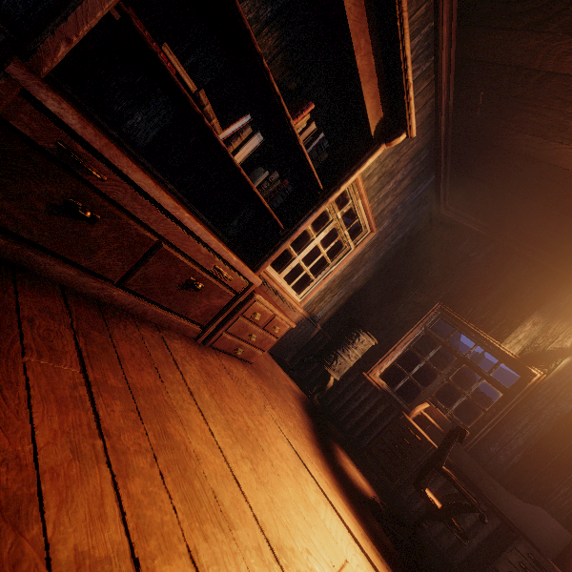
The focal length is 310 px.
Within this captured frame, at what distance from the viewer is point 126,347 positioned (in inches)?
69.3

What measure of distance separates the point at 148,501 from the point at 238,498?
1.83 feet

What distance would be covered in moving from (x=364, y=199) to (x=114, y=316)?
3.15 meters

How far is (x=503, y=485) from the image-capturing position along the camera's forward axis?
3.69m

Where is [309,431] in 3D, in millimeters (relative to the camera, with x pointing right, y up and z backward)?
(247, -1564, -3252)

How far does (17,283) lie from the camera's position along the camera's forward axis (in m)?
1.46

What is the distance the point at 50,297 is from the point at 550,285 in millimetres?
5699

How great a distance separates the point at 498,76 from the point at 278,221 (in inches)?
109

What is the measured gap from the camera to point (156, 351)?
2.01 m

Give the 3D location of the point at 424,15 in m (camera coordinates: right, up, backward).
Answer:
(1.30, 2.53, -2.93)

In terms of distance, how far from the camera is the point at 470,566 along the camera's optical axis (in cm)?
328

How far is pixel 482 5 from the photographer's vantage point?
2811 millimetres

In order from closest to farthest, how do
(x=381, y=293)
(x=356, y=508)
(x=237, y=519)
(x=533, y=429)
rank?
(x=237, y=519)
(x=356, y=508)
(x=533, y=429)
(x=381, y=293)

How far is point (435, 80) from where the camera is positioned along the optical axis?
11.5ft

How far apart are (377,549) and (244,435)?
4.42 ft

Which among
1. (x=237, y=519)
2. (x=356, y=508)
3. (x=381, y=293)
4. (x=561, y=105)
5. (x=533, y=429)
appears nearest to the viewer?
(x=237, y=519)

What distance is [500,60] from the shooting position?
3.04 m

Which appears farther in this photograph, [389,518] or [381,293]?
[381,293]

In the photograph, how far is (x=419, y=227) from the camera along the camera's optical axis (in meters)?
5.49

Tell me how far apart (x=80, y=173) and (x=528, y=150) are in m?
4.38

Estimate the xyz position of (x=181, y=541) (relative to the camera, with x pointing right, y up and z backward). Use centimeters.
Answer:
(-37, -91, -107)

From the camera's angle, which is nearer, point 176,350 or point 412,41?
point 176,350

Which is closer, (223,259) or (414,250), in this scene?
(223,259)
